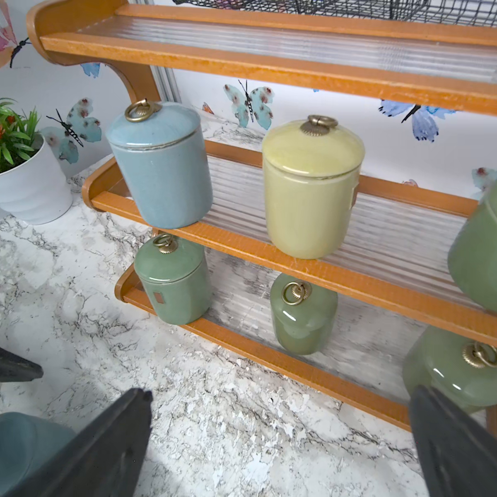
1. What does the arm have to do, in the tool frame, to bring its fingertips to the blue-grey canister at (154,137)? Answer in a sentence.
Move the gripper 10 centimetres left, 6 centimetres up and 17 centimetres forward.
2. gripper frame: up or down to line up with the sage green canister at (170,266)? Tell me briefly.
You'd move down.
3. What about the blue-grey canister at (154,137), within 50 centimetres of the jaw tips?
Yes.
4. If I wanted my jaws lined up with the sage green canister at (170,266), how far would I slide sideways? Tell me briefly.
It's 12 centimetres left.
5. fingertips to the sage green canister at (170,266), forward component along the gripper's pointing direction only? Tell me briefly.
Roughly 20 centimetres ahead of the tips.
